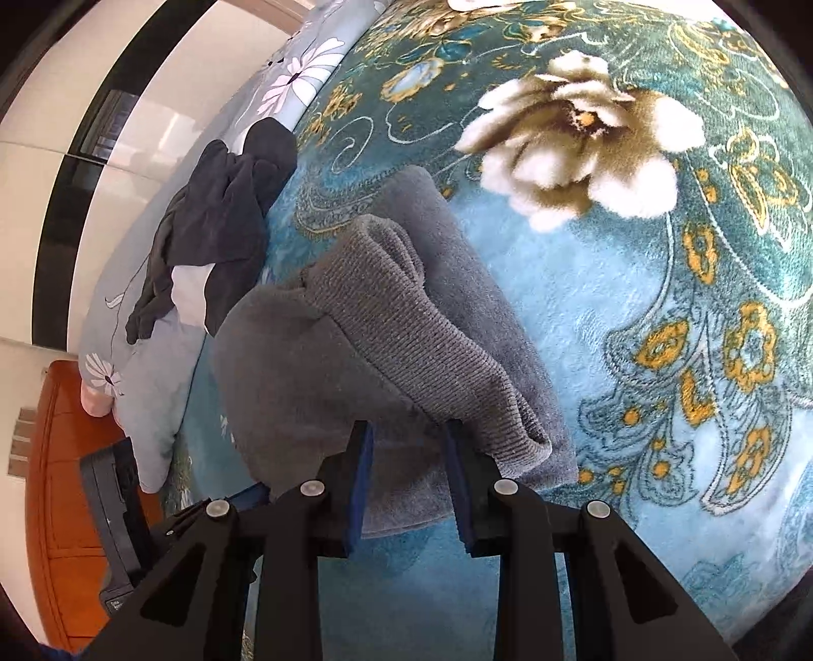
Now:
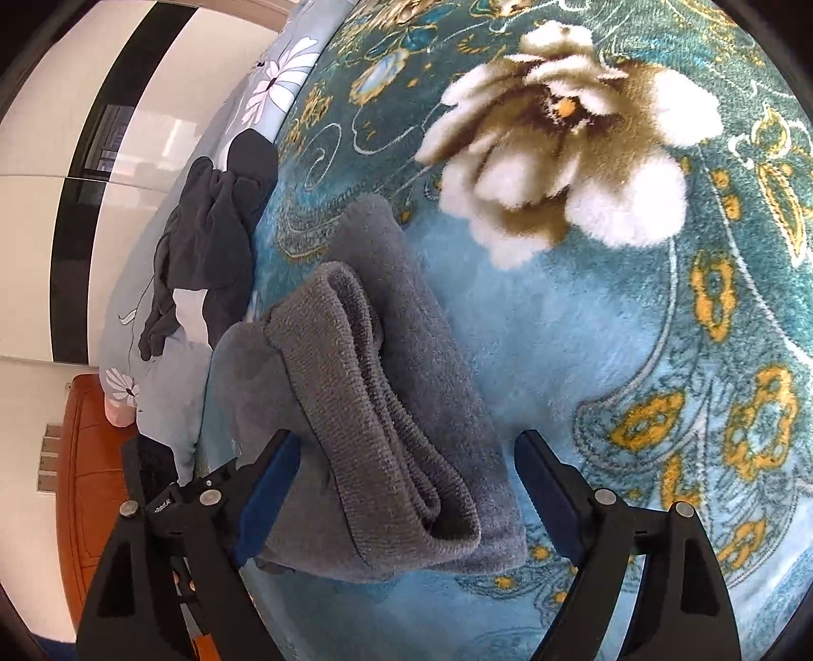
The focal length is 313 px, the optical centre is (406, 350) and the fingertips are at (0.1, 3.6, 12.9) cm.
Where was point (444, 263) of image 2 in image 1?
[487, 228]
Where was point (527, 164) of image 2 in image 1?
[556, 157]
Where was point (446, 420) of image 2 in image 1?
[504, 346]
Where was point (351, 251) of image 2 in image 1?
[399, 210]
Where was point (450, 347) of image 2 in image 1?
[498, 289]
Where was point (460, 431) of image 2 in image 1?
[517, 355]
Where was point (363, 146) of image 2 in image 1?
[398, 136]
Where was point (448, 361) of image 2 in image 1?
[499, 299]
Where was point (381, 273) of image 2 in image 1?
[431, 229]
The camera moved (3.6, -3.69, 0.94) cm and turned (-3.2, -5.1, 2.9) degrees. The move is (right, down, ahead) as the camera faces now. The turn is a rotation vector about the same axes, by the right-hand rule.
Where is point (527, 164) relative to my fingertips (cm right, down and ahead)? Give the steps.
In image 1: (556, 157)
Lens distortion: too large to triangulate
Depth ~ 11.0 cm
Right of the camera ~ 5.2 cm
Down from the camera ~ -8.0 cm
Offset = (right, down, depth) - fingertips = (5.2, -8.0, 11.0) - (0.1, 3.6, 12.9) = (5.1, -11.6, -1.9) cm
If I closed now, would that point be between the fingertips? no
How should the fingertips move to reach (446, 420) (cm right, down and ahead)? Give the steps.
In image 1: (504, 346)
Lens distortion: small
Corrected for the turn = (504, 346) rotated by (3.2, 5.1, -2.9) degrees = (535, 322)
Shift in y = 322 - 420 = -98 px
Pixels from centre = 322 - 350 = -28 px
Depth = (focal length * move down - pixels from centre * move ahead) / shift = (313 * (-3.69) - (-28) * 0.94) / (-98) = (-1154.97 - (-26.32)) / (-98) = -1128.65 / (-98) = 11.5 cm
Right of the camera = (x - centre x) * depth / focal length = (446 - 406) * 11.5 / 313 = 1.5 cm
Down from the camera = (y - centre y) * depth / focal length = (420 - 350) * 11.5 / 313 = 2.6 cm
Offset = (right, down, depth) - fingertips = (1.5, 2.6, 11.5) - (0.1, 3.6, 12.9) = (1.4, -1.0, -1.4) cm
If I closed now, would that point be between the fingertips? maybe
